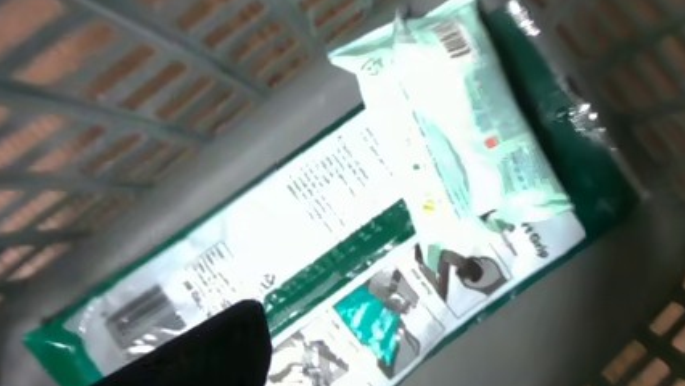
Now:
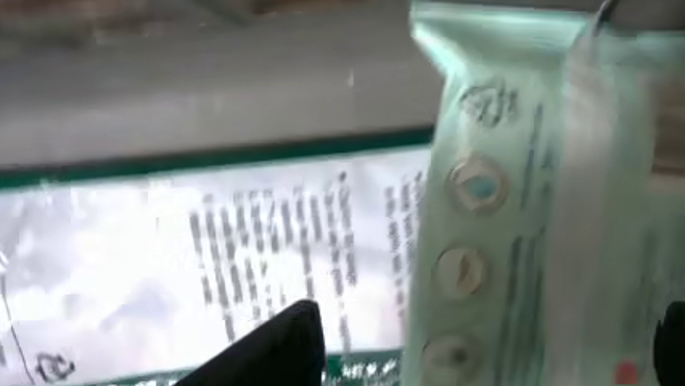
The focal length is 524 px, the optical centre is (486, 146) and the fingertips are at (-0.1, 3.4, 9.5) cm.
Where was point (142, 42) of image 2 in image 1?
[234, 126]
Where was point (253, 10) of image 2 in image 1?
[268, 85]
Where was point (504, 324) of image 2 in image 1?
[427, 147]
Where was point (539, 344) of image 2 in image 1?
[447, 146]
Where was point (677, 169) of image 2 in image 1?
[462, 52]
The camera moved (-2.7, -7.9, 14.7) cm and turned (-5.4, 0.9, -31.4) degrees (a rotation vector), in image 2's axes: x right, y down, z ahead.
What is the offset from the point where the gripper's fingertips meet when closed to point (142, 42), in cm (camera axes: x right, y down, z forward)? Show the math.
Match in image 1: (234, 126)
Lens distortion: small
Corrected for the turn = (234, 126) rotated by (5.4, -0.9, 31.4) degrees = (281, -56)
Shift in x = 281 - 142 = 139 px
Pixels from centre = 281 - 486 = -205 px
Depth = (focal length * move right - pixels from centre * move ahead) / shift = (524 * (-2.7) - (-205) * 14.7) / 139 = (-1414.8 - (-3013.5)) / 139 = 1598.7 / 139 = 11.5 cm
Right of the camera = (x - centre x) * depth / focal length = (142 - 486) * 11.5 / 524 = -7.5 cm
Down from the camera = (y - centre y) * depth / focal length = (42 - 146) * 11.5 / 524 = -2.3 cm
From the fingertips = (right, down, depth) - fingertips = (-7.5, -2.3, 11.5) - (-0.1, 3.4, 9.5) = (-7.4, -5.7, 2.0) cm
Between the fingers? no
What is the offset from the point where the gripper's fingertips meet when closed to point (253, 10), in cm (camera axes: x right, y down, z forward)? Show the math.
Match in image 1: (268, 85)
Lens distortion: small
Corrected for the turn = (268, 85) rotated by (5.4, -0.9, 31.4) degrees = (332, -75)
Shift in y = -75 - 10 = -85 px
Pixels from centre = -75 - 146 = -221 px
Depth = (focal length * move down - pixels from centre * move ahead) / shift = (524 * (-7.9) - (-221) * 14.7) / (-85) = (-4139.6 - (-3248.7)) / (-85) = -890.9 / (-85) = 10.5 cm
Right of the camera = (x - centre x) * depth / focal length = (253 - 486) * 10.5 / 524 = -4.7 cm
Down from the camera = (y - centre y) * depth / focal length = (10 - 146) * 10.5 / 524 = -2.7 cm
From the fingertips = (right, down, depth) - fingertips = (-4.7, -2.7, 10.5) - (-0.1, 3.4, 9.5) = (-4.6, -6.1, 1.0) cm
Between the fingers? no
